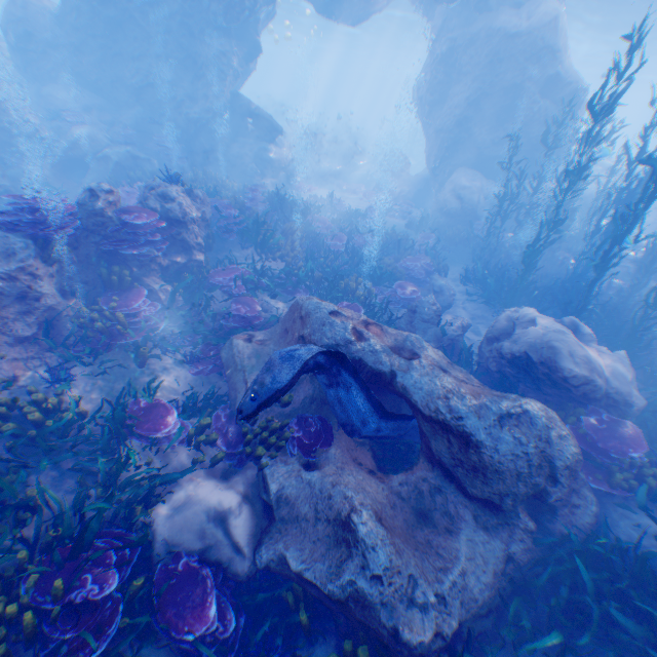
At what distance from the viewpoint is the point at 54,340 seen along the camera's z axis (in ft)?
22.1

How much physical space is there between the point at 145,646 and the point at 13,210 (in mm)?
7725

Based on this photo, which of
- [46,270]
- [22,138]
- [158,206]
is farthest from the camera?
[22,138]

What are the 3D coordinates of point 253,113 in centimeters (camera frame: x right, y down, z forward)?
(-438, -1248, 1906)

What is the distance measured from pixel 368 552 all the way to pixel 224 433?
3.55 m

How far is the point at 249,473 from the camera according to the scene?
237 inches

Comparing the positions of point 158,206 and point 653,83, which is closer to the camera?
point 158,206

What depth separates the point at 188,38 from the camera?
1677cm

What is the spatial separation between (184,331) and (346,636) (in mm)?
6650

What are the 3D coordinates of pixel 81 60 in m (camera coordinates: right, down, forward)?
(-12.99, -14.12, 17.28)

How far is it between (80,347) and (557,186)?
13.3m

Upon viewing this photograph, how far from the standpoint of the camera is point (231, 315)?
890cm

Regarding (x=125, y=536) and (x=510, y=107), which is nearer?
(x=125, y=536)

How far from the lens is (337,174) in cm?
2991

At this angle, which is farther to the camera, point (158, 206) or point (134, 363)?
point (158, 206)

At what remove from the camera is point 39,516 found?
14.8 feet

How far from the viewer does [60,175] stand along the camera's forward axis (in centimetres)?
1597

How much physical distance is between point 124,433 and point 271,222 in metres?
8.81

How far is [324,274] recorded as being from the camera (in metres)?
12.4

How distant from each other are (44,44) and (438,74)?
20745 millimetres

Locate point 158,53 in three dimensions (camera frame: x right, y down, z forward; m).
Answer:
(-8.82, -14.26, 17.06)

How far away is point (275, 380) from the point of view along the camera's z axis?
4641 mm

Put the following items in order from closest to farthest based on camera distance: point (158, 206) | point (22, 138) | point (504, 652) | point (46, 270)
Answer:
point (504, 652) < point (46, 270) < point (158, 206) < point (22, 138)
